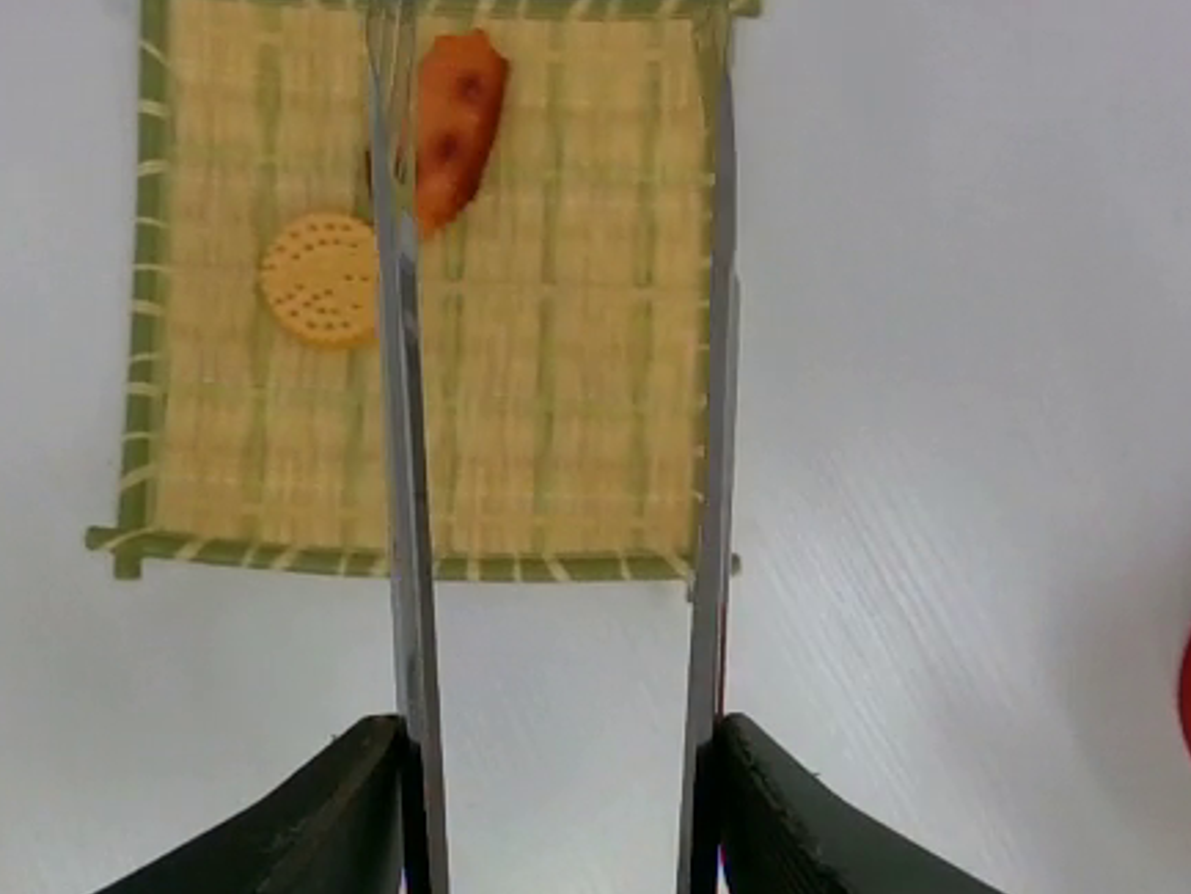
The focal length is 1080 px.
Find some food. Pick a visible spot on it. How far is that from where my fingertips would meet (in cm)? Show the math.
Where the fingertips would meet: at (554, 742), depth: about 14.9 cm
Food: at (317, 273), depth: about 37.6 cm
Forward = object depth - fingertip depth = 37.6 - 14.9 = 22.7 cm
Right of the fingertips: about -8.2 cm
Down from the fingertips: about -13.5 cm
Total distance = sqrt(forward^2 + right^2 + down^2) = sqrt(22.7^2 + (-8.2)^2 + (-13.5)^2) = 27.7 cm
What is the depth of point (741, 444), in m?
0.396
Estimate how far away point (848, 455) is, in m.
0.397
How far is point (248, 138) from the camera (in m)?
0.383
